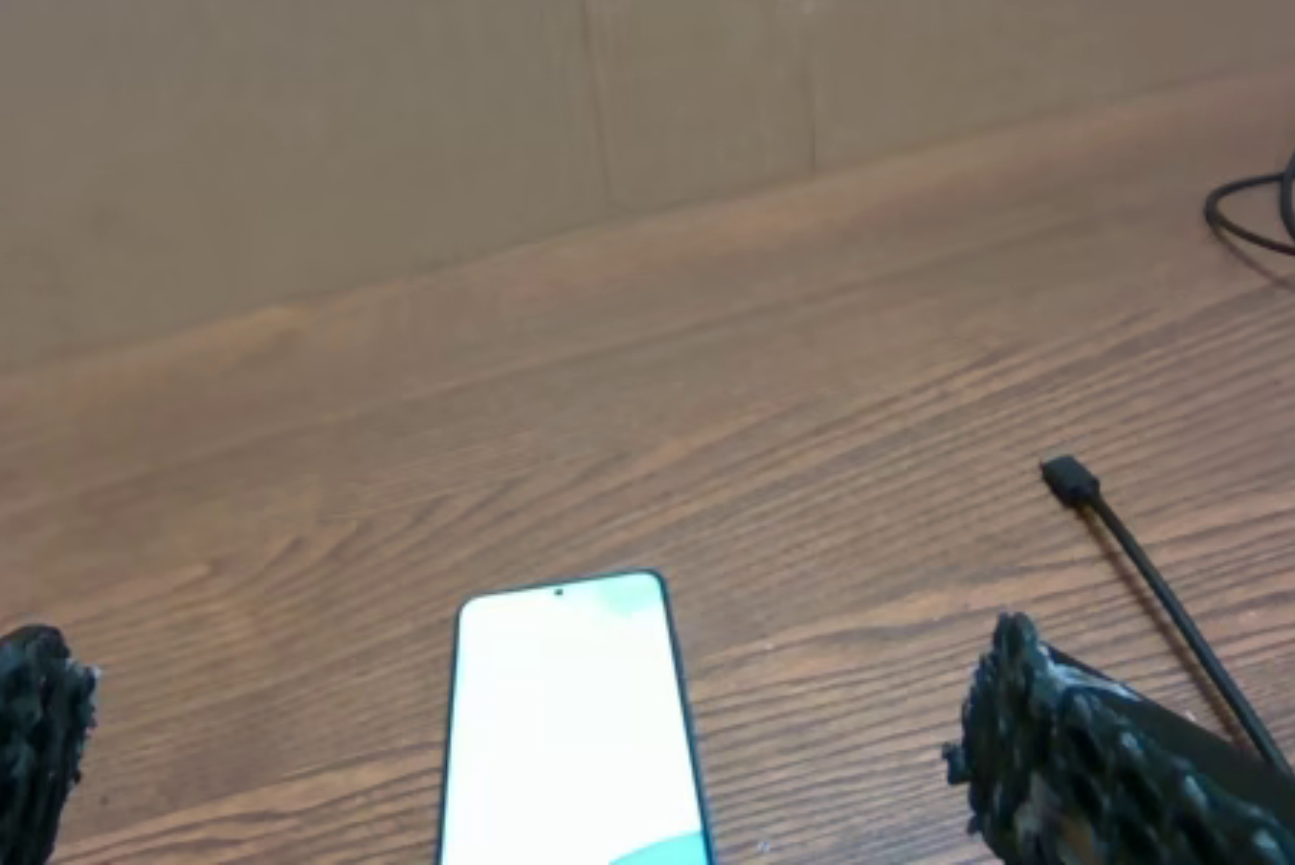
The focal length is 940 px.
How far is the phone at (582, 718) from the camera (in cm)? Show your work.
Actual size ≈ 7.4 cm
Opposite edges: (452, 718), (690, 718)
Apparent size = 690 − 452 = 238 px
Depth = focal length × actual size ÷ apparent size = 940 × 7.4 ÷ 238 = 29.2 cm
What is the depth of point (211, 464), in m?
0.46
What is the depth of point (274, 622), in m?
0.36
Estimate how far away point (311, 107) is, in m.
0.57
